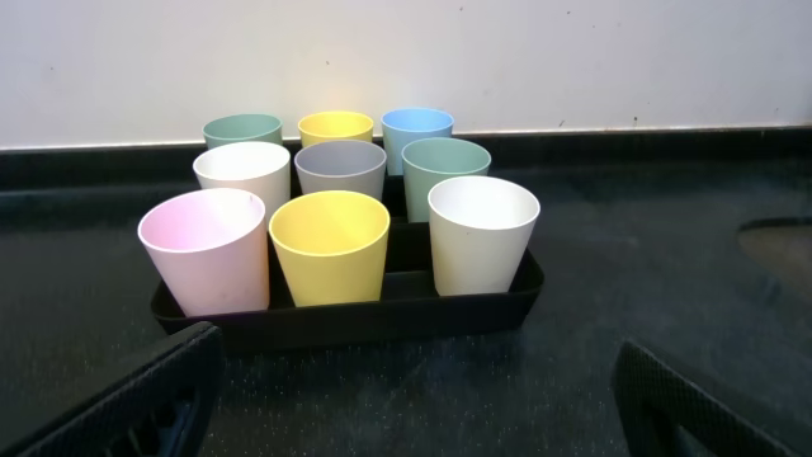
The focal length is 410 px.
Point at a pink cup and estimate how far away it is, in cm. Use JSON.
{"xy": [201, 232], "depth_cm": 29.5}
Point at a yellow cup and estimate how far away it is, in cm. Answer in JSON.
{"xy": [327, 227], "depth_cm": 30.8}
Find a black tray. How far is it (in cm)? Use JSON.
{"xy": [412, 315], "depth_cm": 28.2}
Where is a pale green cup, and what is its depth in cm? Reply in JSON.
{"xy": [440, 159], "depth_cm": 39.9}
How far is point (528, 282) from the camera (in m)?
0.305
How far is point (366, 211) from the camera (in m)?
0.294
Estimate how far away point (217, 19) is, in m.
0.421
